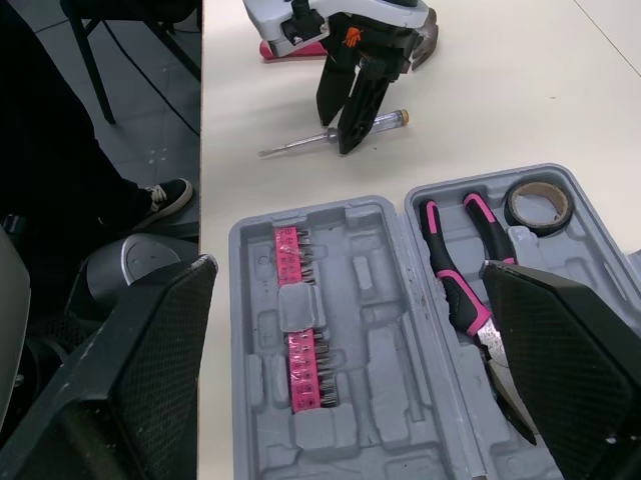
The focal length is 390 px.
As far as I can tell, the spot at pixel (464, 65) is 36.9cm from the camera.
The depth of the spot at pixel (387, 422) is 21.7cm.
The spot at pixel (261, 439) and the spot at pixel (290, 67) are 35.2cm apart.
Out of the spot at pixel (449, 166) and the spot at pixel (289, 47), closest to the camera is the spot at pixel (289, 47).
The estimated depth of the spot at pixel (290, 67) from the camera is 41.1cm.
Relative to the camera, the spot at pixel (261, 439) sits at a depth of 22.7cm.
